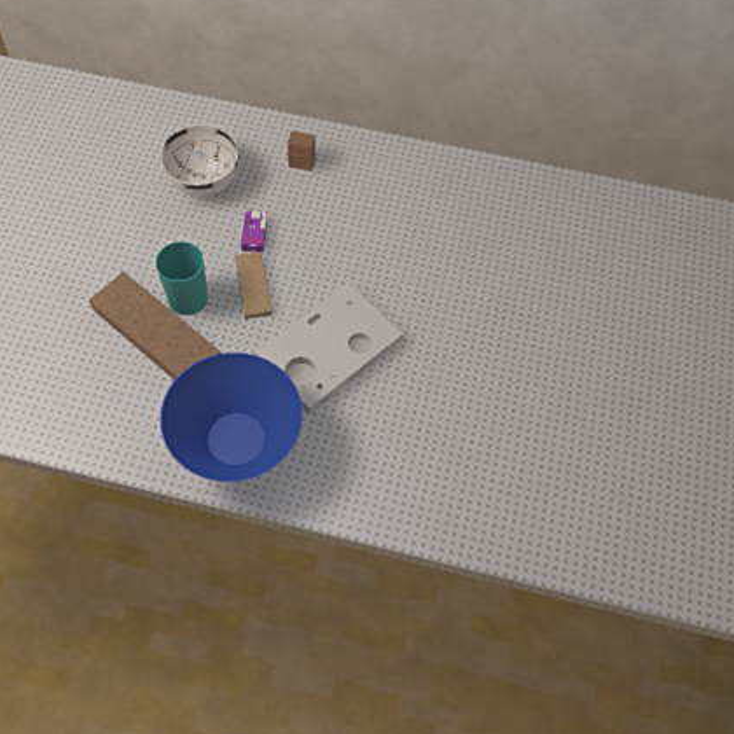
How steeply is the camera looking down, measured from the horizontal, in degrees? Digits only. 62
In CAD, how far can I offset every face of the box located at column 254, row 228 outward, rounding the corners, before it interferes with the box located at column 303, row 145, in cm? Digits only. 9.4
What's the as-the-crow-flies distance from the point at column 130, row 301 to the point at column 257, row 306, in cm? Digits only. 16.0
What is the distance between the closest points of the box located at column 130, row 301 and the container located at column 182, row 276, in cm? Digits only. 0.8
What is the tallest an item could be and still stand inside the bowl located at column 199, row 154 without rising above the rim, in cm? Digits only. 5.3
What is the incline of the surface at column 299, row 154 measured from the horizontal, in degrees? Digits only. 89
